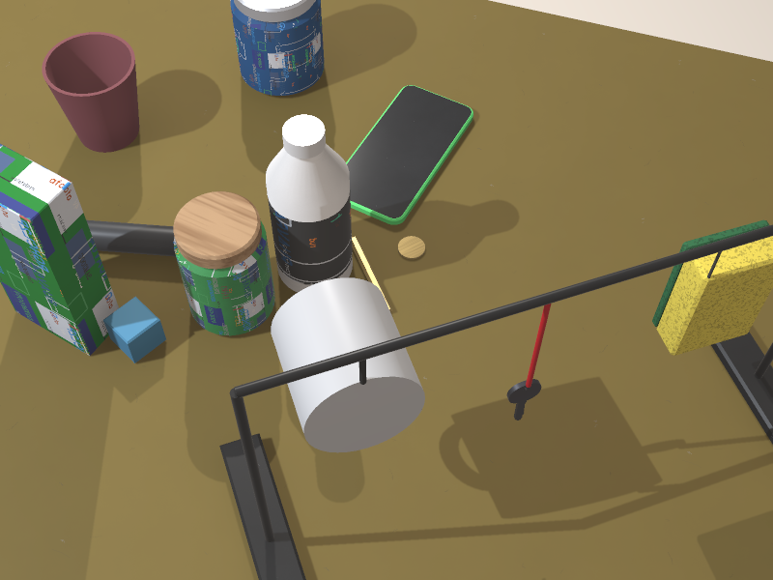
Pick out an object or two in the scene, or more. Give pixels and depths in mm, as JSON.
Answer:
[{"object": "sponge", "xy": [717, 297], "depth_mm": 650}, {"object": "block", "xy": [134, 330], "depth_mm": 787}]

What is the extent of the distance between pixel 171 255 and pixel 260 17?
219mm

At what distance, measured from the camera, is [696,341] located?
2.275 ft

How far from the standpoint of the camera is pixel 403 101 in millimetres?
954

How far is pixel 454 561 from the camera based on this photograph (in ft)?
2.358

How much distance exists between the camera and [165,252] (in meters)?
0.849

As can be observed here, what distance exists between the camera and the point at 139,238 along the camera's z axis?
845 mm

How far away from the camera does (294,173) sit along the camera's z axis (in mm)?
741

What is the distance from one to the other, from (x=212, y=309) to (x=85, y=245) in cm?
10.6

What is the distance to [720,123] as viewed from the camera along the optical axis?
953mm

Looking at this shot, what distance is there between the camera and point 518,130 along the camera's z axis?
37.27 inches

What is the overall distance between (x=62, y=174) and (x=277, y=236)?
23.9cm

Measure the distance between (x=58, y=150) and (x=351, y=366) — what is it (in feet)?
1.532

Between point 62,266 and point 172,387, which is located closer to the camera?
point 62,266

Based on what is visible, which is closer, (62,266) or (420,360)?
(62,266)

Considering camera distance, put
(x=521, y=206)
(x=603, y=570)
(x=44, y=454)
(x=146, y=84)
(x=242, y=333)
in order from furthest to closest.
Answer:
(x=146, y=84)
(x=521, y=206)
(x=242, y=333)
(x=44, y=454)
(x=603, y=570)

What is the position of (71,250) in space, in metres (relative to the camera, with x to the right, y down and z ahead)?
(-0.218, -0.027, 0.725)

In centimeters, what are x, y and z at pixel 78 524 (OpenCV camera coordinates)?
(-21.6, 16.4, 73.2)
